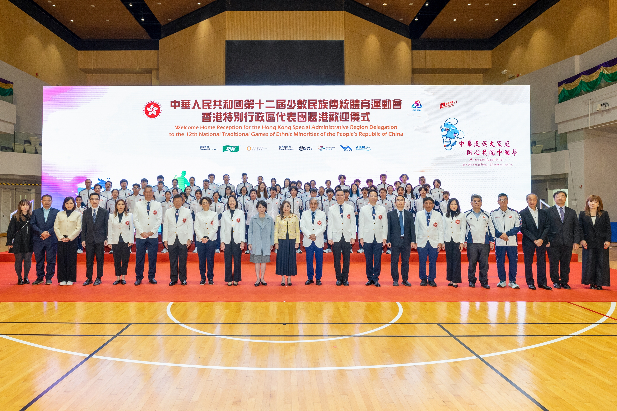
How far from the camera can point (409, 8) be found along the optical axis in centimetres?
1288

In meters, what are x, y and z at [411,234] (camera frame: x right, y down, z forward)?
(1.62, 0.46, 5.88)

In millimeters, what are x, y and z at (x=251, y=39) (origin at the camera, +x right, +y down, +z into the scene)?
(-1767, -5175, 11570)

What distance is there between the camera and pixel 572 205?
11984 mm

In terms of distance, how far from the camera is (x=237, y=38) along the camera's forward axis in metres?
11.6

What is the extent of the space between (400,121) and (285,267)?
5853 mm

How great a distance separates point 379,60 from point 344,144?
4853 mm

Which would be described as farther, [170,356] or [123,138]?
[123,138]

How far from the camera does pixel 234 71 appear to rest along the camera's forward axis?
11.4 metres

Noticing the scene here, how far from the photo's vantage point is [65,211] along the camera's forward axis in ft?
18.7

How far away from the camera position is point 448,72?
16141 mm

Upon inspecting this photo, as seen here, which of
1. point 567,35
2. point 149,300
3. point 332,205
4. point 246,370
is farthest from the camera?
point 567,35

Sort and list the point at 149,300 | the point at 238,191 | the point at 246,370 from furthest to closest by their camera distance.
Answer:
the point at 238,191 → the point at 149,300 → the point at 246,370

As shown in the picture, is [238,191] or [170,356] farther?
[238,191]

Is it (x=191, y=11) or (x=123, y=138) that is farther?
(x=191, y=11)

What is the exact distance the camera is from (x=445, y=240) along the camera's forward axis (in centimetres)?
580

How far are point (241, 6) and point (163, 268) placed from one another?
346 inches

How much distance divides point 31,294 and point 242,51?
29.4 feet

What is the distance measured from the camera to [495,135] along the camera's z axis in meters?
9.70

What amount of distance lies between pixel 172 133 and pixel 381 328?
7937 mm

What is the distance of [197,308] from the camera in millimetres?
4426

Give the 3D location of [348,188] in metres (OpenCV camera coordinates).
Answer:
(0.93, -0.38, 8.62)

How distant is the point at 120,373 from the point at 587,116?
1351 cm
